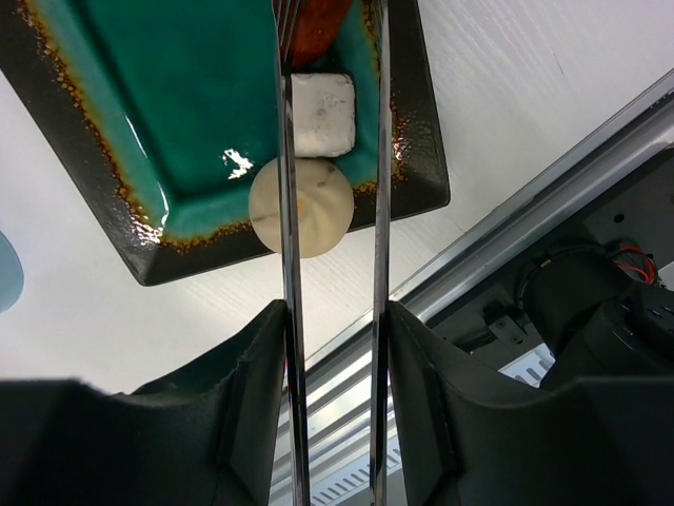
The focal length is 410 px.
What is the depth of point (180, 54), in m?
0.216
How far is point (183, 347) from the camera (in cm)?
32.9
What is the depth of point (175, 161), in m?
0.244
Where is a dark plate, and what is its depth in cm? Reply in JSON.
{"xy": [158, 137], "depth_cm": 23.8}
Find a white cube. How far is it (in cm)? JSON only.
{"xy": [324, 114], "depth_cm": 20.7}
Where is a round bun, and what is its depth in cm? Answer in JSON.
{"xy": [316, 206], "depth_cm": 21.4}
